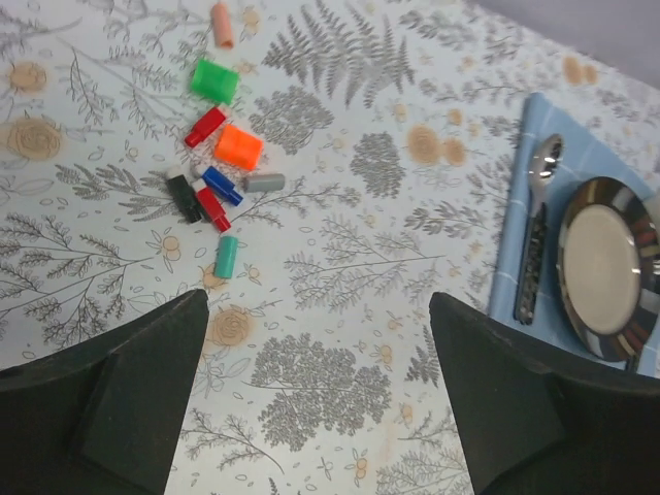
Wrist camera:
- gripper tip distance to the spoon at (536, 222): 386 millimeters
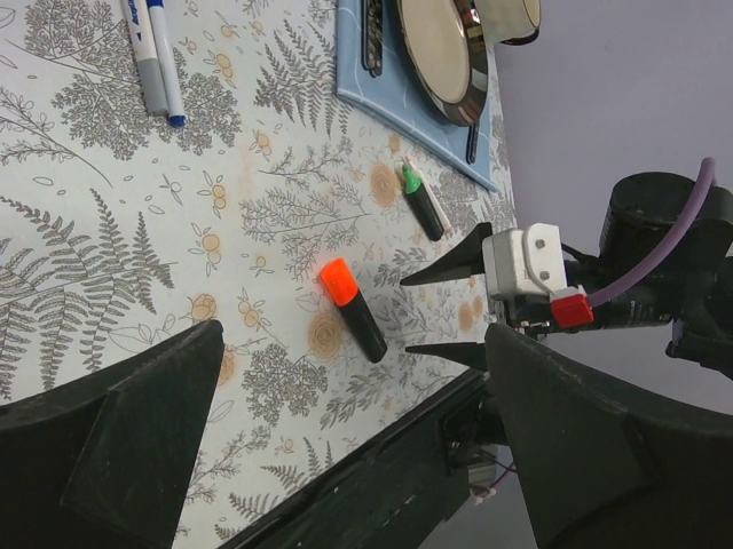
- gripper tip distance to the green-capped black pen: 362 millimeters
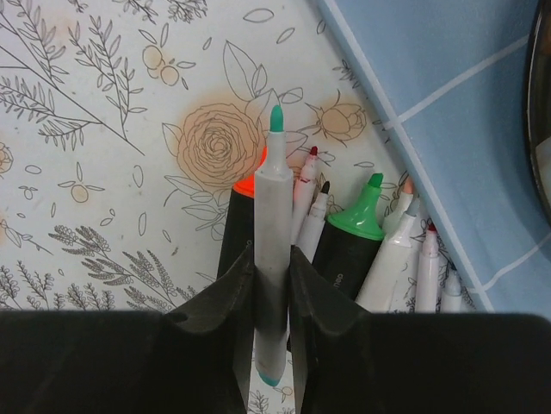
- gripper tip distance to the white-barrelled pen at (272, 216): 47 millimeters
